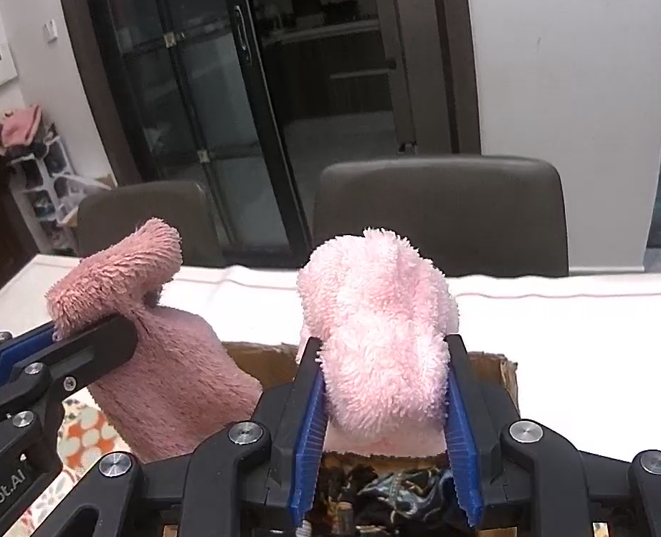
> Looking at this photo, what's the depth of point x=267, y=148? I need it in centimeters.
158.7 cm
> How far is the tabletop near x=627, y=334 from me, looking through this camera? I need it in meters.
0.400 m
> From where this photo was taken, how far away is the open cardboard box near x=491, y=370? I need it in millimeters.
259 mm
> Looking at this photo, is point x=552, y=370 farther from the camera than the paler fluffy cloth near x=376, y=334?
yes
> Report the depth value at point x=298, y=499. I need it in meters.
0.070 m
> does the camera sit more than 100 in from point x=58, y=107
no
